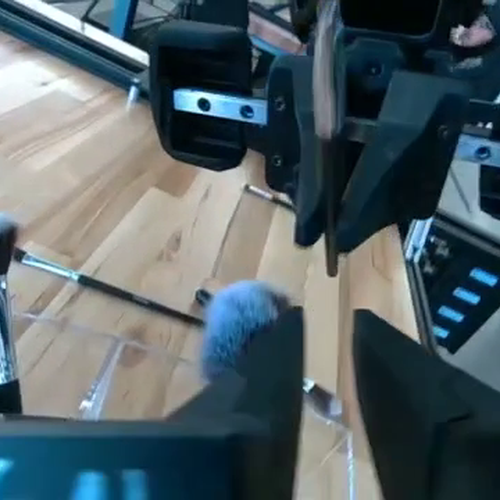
Query: find the forward offset of the thin brush at <24, 257> from the fingertips along the approach axis
Result: Approximately 0.210 m
Query: Is the thin brush at <24, 257> found on the right side of the jaws from the camera's view? (yes/no)
Result: No
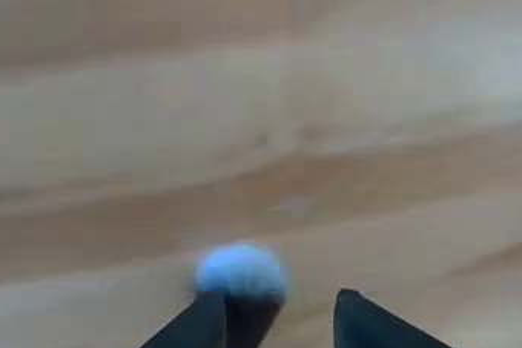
Query: find the forward offset of the makeup brush from the fingertips along the approach axis
Result: Approximately 0.017 m
Query: Is the makeup brush found on the right side of the jaws from the camera's view? (yes/no)
Result: No
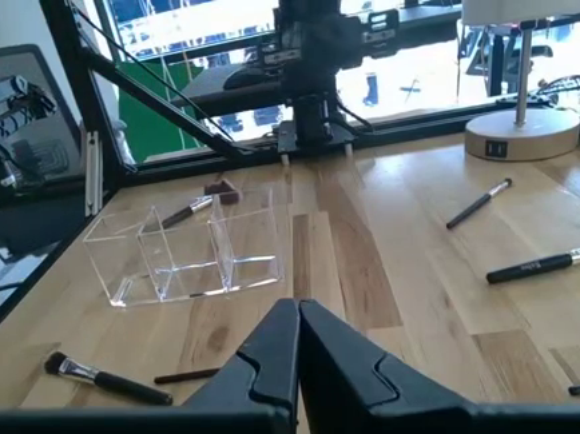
Query: find the forward offset of the makeup brush at <59, 366> from the fingertips along the approach axis
Result: Approximately 0.210 m
Query: Is the makeup brush at <59, 366> found on the right side of the jaws from the camera's view? (yes/no)
Result: No
